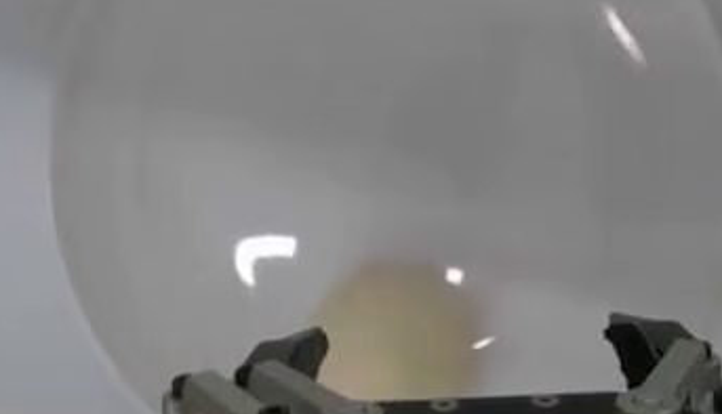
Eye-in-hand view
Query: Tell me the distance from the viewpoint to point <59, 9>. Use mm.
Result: ~325 mm
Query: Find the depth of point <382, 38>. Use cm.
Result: ~32.3 cm
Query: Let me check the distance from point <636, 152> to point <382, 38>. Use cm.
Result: ~13.6 cm
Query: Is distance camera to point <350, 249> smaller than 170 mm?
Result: nope
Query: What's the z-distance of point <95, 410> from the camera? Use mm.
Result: ~339 mm
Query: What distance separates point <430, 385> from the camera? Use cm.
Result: ~33.2 cm
